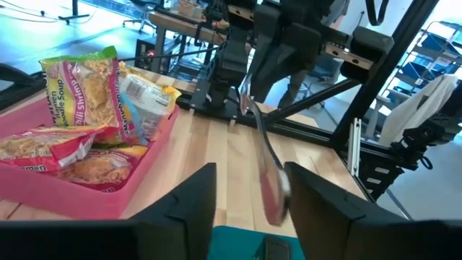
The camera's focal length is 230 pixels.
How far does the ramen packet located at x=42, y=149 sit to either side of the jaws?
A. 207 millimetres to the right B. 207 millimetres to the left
B. 207 millimetres to the left
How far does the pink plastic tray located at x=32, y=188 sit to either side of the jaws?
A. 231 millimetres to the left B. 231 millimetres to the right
A. 231 millimetres to the left
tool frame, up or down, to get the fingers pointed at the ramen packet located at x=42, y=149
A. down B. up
A. down
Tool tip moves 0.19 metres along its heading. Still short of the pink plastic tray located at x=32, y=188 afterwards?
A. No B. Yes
A. No
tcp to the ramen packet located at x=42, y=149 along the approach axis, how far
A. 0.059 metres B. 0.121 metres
B. 0.121 metres
